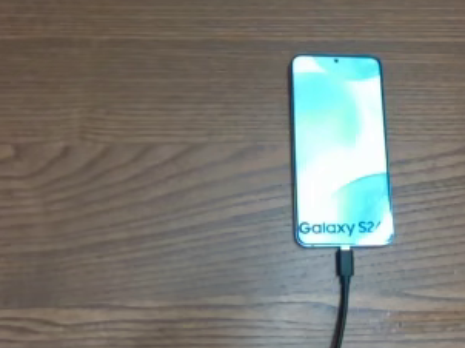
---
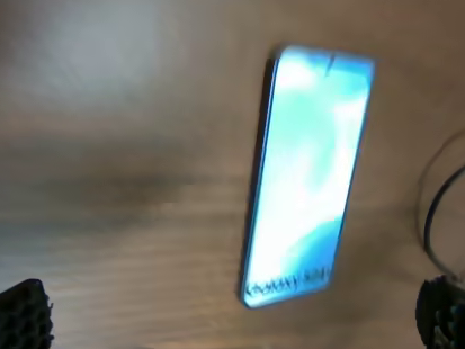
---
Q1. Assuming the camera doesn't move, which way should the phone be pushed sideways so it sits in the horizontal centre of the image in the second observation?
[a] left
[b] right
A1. a

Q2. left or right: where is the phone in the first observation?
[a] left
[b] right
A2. b

